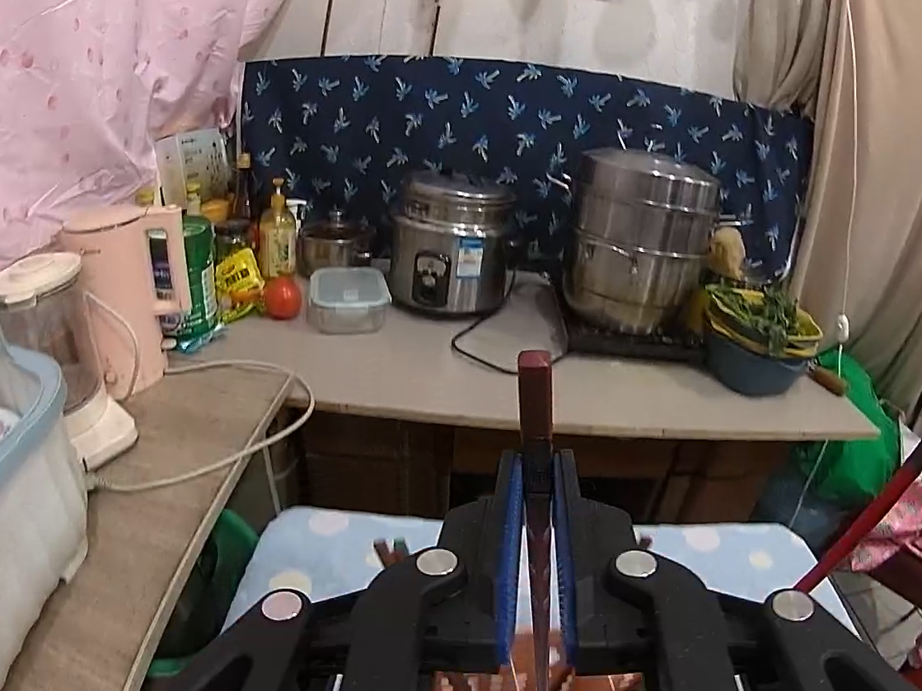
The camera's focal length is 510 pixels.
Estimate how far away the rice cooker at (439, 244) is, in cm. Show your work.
True size ≈ 21.8 cm
Opposite edges: (392, 240), (505, 250)
Apparent size = √((505 − 392)² + (250 − 240)²) = 113 px
Distance = focal length × true size / apparent size = 510 × 21.8 / 113 = 98.4 cm
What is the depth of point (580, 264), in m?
0.928
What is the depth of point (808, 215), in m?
1.112
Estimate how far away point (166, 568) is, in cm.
33.3
